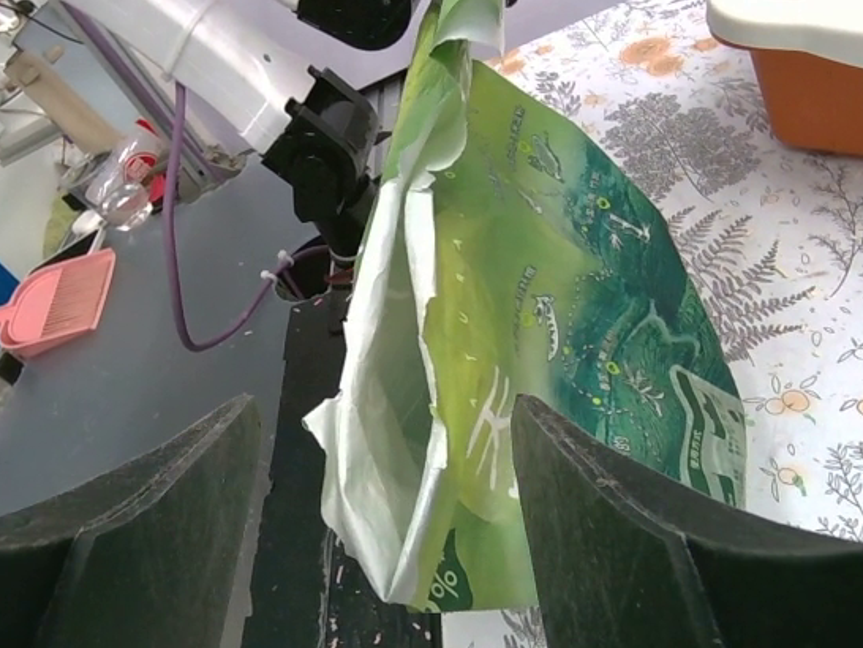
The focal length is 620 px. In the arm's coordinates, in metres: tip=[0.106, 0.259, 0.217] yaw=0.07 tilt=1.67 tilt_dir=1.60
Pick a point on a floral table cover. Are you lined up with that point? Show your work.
Floral table cover: pixel (786, 234)
Where the gripper would land if it went straight down: (395, 422)
Offset right in the image ≈ 0.180 m
Offset up in the image ≈ 0.219 m
Image right, in the arm's axes = (cos(yaw), sin(yaw)) = (cos(0.07), sin(0.07)) = (0.998, 0.070)
Image up, in the arm's axes = (-sin(yaw), cos(yaw)) = (-0.070, 0.998)
Move = offset right × image right + offset up × image up = 0.180 × (0.998, 0.070) + 0.219 × (-0.070, 0.998) = (0.164, 0.231) m
Target = tip + move = (0.106, 0.259) + (0.164, 0.231) = (0.270, 0.490) m
Length of the move = √(0.164² + 0.231²) = 0.283 m
Lined up (within 0.02 m)? 0.283 ≥ 0.02, so no
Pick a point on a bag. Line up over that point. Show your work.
Bag: pixel (522, 271)
Where the gripper would land if it went straight down: (395, 422)
Offset right in the image ≈ 0.035 m
Offset up in the image ≈ 0.076 m
Image right, in the arm's axes = (cos(yaw), sin(yaw)) = (cos(0.07), sin(0.07)) = (0.998, 0.070)
Image up, in the arm's axes = (-sin(yaw), cos(yaw)) = (-0.070, 0.998)
Move = offset right × image right + offset up × image up = 0.035 × (0.998, 0.070) + 0.076 × (-0.070, 0.998) = (0.030, 0.078) m
Target = tip + move = (0.106, 0.259) + (0.030, 0.078) = (0.136, 0.337) m
Length of the move = √(0.030² + 0.078²) = 0.084 m
Lined up to begin with (within 0.02 m)? 0.084 ≥ 0.02, so no
